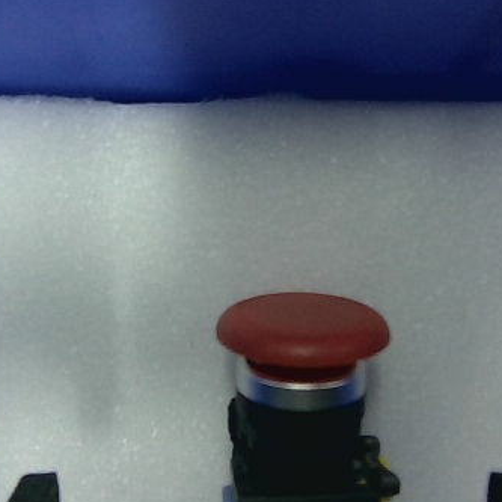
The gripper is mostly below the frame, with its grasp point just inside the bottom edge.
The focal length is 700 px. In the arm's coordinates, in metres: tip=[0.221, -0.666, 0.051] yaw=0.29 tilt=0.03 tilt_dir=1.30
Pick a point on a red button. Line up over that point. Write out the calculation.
Red button: at (300, 330)
Where the gripper would land: (279, 487)
Offset right in the picture: about 0.004 m
Offset up in the picture: about 0.038 m
Picture right, in the arm's axes = (cos(yaw), sin(yaw)) = (cos(0.29), sin(0.29)) = (0.958, 0.286)
Picture up, in the arm's axes = (-sin(yaw), cos(yaw)) = (-0.286, 0.958)
Move = offset right * picture right + offset up * picture up = 0.004 * (0.958, 0.286) + 0.038 * (-0.286, 0.958) = (-0.007, 0.038) m
Goal = tip + move = (0.221, -0.666) + (-0.007, 0.038) = (0.214, -0.628) m
Length of the move = sqrt((-0.007)^2 + 0.038^2) = 0.039 m
Lined up before the move (within 0.02 m)? 0.039 >= 0.02, so no
